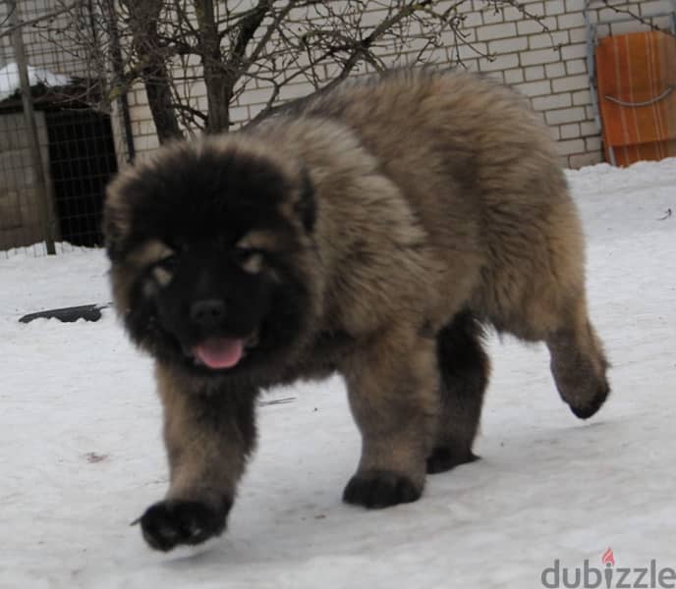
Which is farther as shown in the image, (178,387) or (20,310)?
(20,310)

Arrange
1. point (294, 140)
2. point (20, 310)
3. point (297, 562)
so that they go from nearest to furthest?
point (297, 562)
point (294, 140)
point (20, 310)

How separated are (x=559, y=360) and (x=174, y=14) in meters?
11.1

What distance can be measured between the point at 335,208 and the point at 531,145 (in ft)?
3.46

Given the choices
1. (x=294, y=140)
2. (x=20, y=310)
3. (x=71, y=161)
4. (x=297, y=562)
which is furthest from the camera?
(x=71, y=161)

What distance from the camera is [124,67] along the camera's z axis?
10117 mm

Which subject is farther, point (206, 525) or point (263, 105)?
point (263, 105)

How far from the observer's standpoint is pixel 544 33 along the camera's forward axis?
1529 cm

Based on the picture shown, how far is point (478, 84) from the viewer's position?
4.66m

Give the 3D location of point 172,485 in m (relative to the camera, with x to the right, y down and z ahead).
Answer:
(-0.48, 0.56, 3.59)

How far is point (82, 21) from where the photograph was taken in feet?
33.0

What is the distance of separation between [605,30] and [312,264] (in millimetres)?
12802

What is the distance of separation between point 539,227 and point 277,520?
1404 mm

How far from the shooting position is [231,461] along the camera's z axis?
369 cm

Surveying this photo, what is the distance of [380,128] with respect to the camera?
4.25 metres

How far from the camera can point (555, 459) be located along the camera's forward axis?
424 cm

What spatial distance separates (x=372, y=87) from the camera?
4539 millimetres

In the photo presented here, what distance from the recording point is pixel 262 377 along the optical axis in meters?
3.69

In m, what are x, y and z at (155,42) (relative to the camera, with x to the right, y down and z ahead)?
(-1.39, -1.93, 9.45)

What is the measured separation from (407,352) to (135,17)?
5.86 m

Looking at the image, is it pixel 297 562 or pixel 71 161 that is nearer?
pixel 297 562

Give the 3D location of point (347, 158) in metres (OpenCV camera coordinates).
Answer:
(0.03, -0.43, 3.93)

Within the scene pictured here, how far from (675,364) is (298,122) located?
2.46 meters
